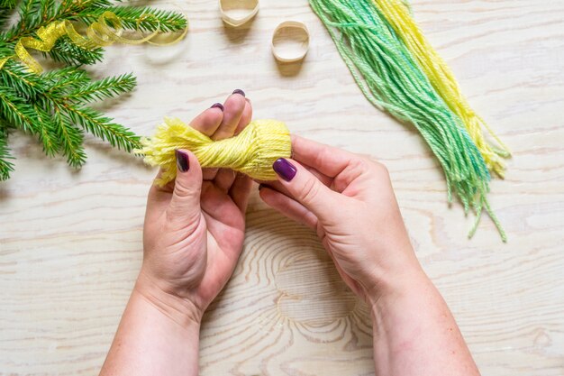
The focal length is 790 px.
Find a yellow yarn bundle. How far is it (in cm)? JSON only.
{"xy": [220, 152], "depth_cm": 55.6}
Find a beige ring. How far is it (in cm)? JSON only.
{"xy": [294, 38], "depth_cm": 63.0}
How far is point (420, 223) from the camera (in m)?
0.618
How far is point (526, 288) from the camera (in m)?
0.612
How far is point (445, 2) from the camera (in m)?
0.629
